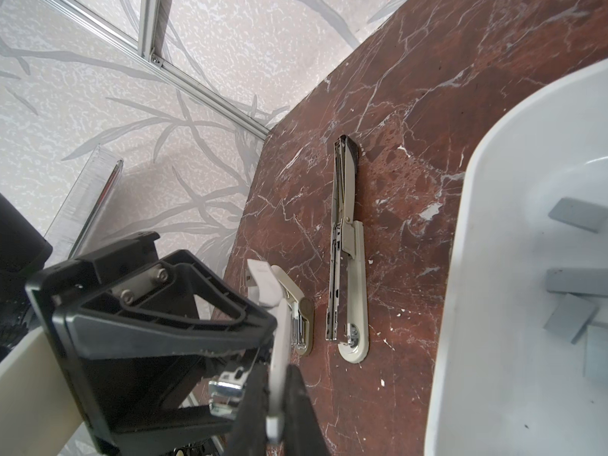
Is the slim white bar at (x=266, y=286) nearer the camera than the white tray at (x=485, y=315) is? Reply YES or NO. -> YES
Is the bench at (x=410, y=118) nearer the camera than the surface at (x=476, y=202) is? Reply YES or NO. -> NO
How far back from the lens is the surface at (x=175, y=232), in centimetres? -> 67.7 centimetres
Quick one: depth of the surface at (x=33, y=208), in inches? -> 19.8 inches
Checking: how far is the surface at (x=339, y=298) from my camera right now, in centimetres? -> 28.0 centimetres
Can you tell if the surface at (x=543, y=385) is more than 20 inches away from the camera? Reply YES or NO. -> NO
